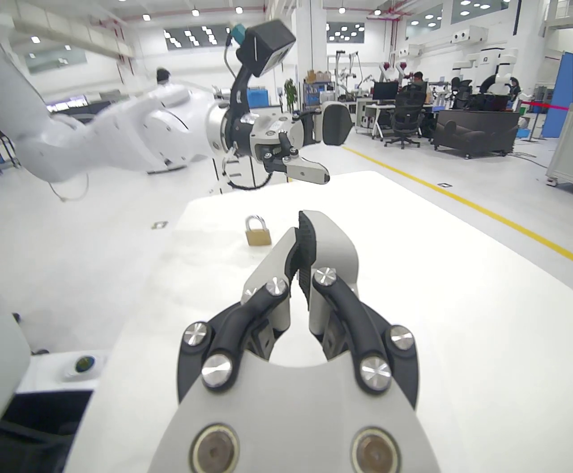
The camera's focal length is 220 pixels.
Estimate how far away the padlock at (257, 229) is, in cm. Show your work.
True size ≈ 4.4 cm
Edges: (245, 231), (268, 229)
Apparent size = √((268 − 245)² + (231 − 229)²) = 23 px
Distance from the camera = focal length × true size / apparent size = 220 × 4.4 / 23 = 42.1 cm
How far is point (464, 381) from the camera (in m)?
0.181
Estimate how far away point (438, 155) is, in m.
3.503
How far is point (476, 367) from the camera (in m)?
0.190
